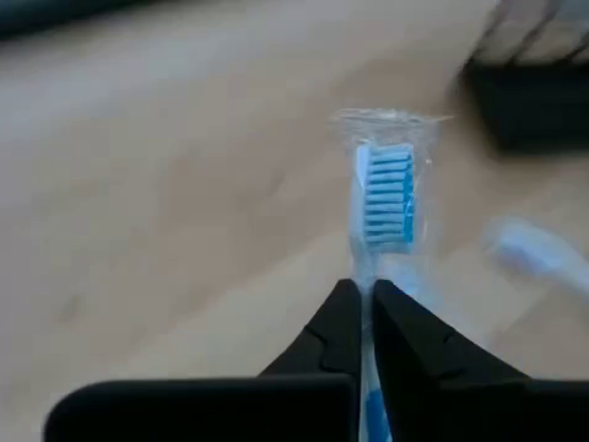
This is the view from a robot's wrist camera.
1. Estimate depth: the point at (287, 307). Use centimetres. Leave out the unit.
18.7
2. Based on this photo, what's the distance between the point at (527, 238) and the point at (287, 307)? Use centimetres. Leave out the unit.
14.4
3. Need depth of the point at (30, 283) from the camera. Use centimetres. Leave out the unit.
18.4
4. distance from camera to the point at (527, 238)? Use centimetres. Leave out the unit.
21.8
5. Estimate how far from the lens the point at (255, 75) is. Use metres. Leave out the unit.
0.265
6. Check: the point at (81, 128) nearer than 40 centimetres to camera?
Yep
